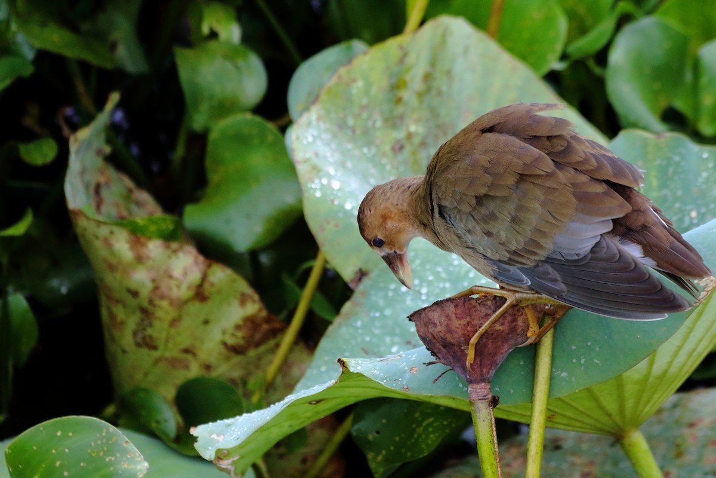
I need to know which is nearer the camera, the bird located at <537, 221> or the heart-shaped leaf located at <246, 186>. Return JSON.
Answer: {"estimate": "bird"}
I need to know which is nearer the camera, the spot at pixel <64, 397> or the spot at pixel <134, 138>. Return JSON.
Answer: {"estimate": "spot at pixel <64, 397>"}
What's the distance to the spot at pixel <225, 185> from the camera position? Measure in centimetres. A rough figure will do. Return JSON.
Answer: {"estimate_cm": 106}
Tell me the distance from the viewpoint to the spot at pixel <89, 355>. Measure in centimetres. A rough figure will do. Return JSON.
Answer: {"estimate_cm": 120}
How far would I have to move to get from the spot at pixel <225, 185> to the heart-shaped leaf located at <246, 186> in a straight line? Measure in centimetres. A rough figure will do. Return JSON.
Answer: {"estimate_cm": 2}
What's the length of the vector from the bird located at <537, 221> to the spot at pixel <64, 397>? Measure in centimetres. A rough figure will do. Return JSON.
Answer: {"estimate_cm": 58}
